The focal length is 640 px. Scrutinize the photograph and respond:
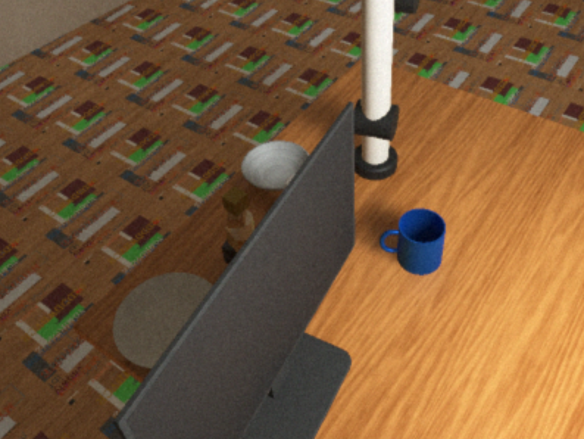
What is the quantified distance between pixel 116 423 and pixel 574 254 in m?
0.976

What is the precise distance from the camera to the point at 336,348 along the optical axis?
46.91 inches

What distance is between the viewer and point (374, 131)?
1373 millimetres

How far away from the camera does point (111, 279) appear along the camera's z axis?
2430mm

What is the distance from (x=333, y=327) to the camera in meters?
1.231

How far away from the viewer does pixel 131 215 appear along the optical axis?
8.639 feet

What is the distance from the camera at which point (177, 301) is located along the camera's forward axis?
129.1 cm

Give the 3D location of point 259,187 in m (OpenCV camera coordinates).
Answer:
(-0.071, -0.072, 1.435)

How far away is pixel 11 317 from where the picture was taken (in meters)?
2.351

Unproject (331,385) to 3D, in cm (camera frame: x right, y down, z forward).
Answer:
(6.9, 28.2, 114.6)

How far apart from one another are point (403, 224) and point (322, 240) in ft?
0.922

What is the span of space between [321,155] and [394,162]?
55.6 cm

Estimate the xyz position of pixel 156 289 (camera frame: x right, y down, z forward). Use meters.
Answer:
(-0.268, 0.136, 1.304)

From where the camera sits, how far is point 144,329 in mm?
1255

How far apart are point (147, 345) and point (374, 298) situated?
0.436 meters

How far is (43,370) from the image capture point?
2203 millimetres
